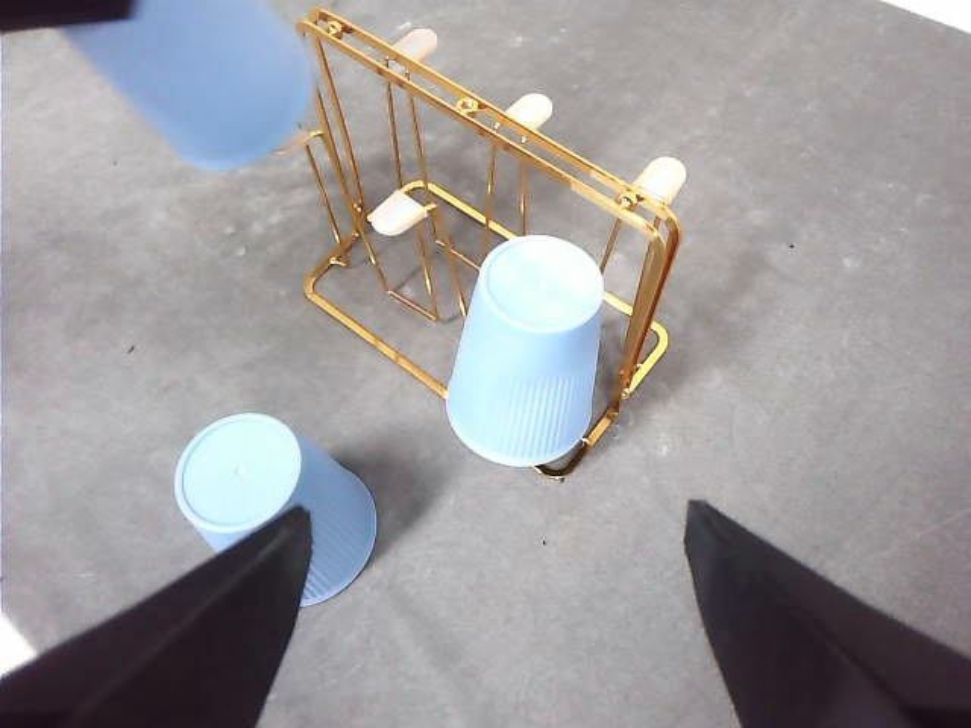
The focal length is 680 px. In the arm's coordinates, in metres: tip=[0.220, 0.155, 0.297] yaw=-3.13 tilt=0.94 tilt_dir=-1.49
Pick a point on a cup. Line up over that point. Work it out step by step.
Cup: at (521, 387)
Spot straight below the gripper: (537, 706)
Offset right in the picture: about -0.003 m
Offset up in the picture: about 0.117 m
Picture right, in the arm's axes = (cos(yaw), sin(yaw)) = (cos(-3.13), sin(-3.13)) = (-1.000, -0.012)
Picture up, in the arm's axes = (-sin(yaw), cos(yaw)) = (0.012, -1.000)
Move = offset right * picture right + offset up * picture up = -0.003 * (-1.000, -0.012) + 0.117 * (0.012, -1.000) = (0.004, -0.117) m
Goal = tip + move = (0.220, 0.155) + (0.004, -0.117) = (0.224, 0.038) m
Length of the move = sqrt(0.004^2 + (-0.117)^2) = 0.117 m
Lined up already (within 0.02 m)? 0.117 >= 0.02, so no
